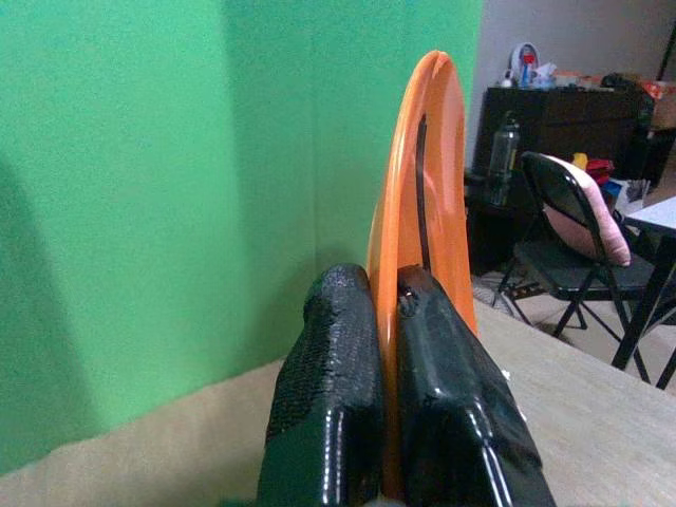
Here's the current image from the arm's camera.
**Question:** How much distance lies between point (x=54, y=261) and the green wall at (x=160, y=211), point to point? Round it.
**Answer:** 6 cm.

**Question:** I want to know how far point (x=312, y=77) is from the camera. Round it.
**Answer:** 29 cm.

